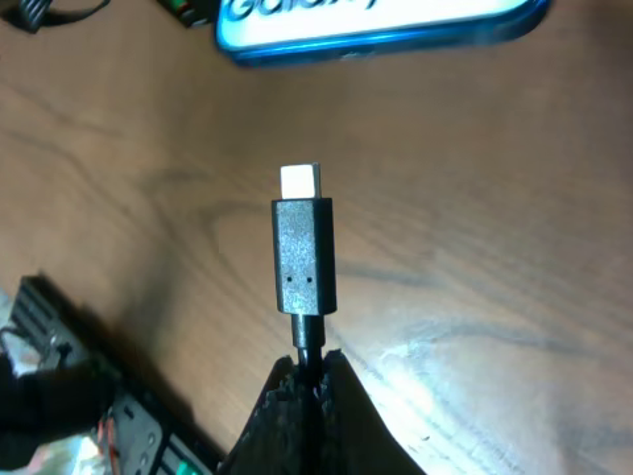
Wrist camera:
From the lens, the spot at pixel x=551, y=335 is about 23.5 centimeters away.
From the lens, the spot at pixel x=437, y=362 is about 26.4 centimeters away.
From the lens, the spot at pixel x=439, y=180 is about 27.4 centimeters away.
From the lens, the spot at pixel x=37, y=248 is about 51.9 centimeters away.
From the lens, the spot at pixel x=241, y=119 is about 36.2 centimeters away.
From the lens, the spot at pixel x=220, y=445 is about 34.2 centimeters away.
